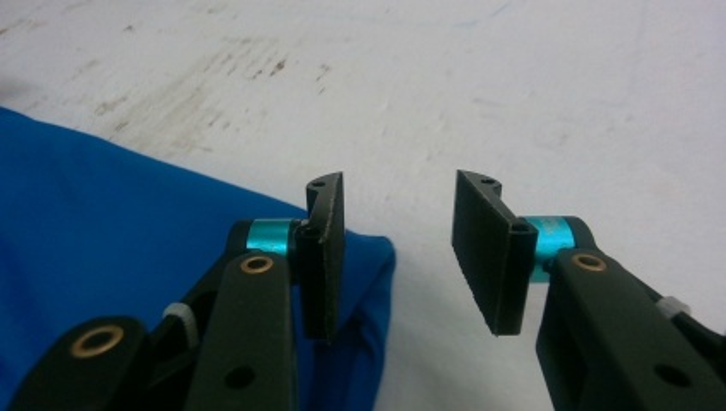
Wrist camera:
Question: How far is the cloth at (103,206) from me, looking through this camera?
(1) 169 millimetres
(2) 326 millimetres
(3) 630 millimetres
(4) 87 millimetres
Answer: (1)

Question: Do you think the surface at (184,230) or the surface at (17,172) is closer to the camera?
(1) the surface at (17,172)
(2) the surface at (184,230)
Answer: (2)

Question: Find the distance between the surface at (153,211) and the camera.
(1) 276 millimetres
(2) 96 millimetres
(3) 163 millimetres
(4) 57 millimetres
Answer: (3)

